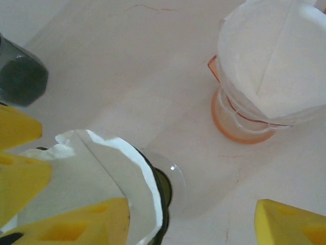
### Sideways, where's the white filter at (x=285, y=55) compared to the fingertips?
7.7 cm to the right

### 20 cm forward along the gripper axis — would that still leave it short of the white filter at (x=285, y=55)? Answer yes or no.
No

